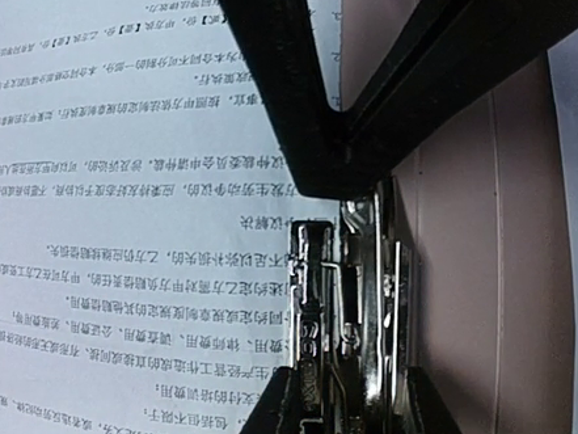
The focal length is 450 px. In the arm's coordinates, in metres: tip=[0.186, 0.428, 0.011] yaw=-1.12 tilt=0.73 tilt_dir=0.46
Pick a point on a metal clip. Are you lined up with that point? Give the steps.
Metal clip: pixel (351, 348)
Going straight down, the gripper lands at: (351, 386)
Gap right in the image ≈ 0.001 m
Gap up in the image ≈ 0.009 m
Image right, in the arm's axes = (cos(yaw), sin(yaw)) = (cos(-1.12), sin(-1.12)) = (0.436, -0.900)
Image up, in the arm's axes = (-sin(yaw), cos(yaw)) = (0.900, 0.436)
Move = gap right × image right + gap up × image up = 0.001 × (0.436, -0.900) + 0.009 × (0.900, 0.436) = (0.009, 0.003) m
Goal = tip + move = (0.186, 0.428) + (0.009, 0.003) = (0.195, 0.431) m
Distance to move = √(0.009² + 0.003²) = 0.009 m
Lined up (within 0.02 m)? 0.009 < 0.02, so yes
